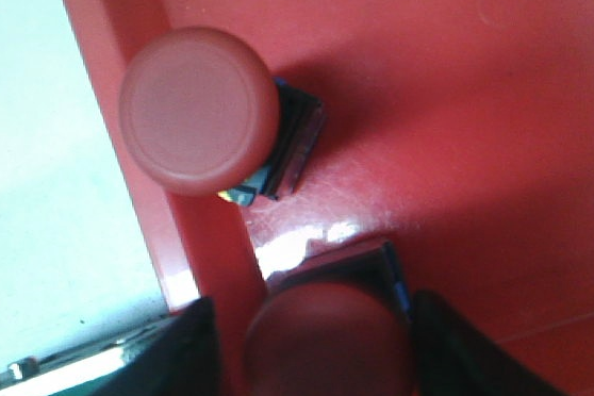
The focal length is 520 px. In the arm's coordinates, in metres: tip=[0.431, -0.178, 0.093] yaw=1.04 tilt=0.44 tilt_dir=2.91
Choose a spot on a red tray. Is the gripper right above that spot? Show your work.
Red tray: at (482, 79)
Where the gripper would land: (324, 335)
Error right in the picture ≈ 0.048 m
Error up in the picture ≈ 0.073 m
Picture right, in the arm's axes = (cos(yaw), sin(yaw)) = (cos(1.04), sin(1.04)) = (0.506, 0.862)
Picture up, in the arm's axes = (-sin(yaw), cos(yaw)) = (-0.862, 0.506)
Move = error right × picture right + error up × picture up = 0.048 × (0.506, 0.862) + 0.073 × (-0.862, 0.506) = (-0.039, 0.078) m
New position = tip + move = (0.431, -0.178) + (-0.039, 0.078) = (0.392, -0.100) m
Length of the move = √((-0.039)² + 0.078²) = 0.087 m
Lined up (within 0.02 m)? 0.087 ≥ 0.02, so no
